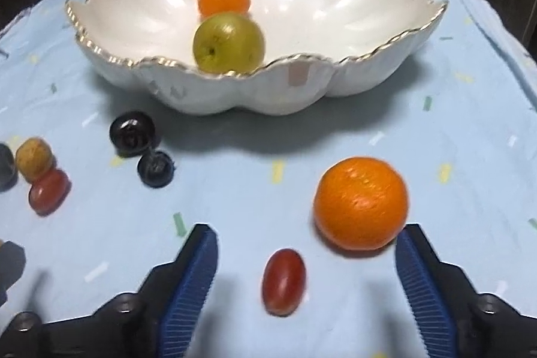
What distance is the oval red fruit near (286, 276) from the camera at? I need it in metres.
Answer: 0.141 metres
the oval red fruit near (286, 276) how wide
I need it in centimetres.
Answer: 1.8 centimetres
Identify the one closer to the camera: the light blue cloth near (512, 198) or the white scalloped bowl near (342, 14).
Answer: The light blue cloth
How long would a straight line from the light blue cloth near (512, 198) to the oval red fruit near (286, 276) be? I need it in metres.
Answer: 0.136 metres
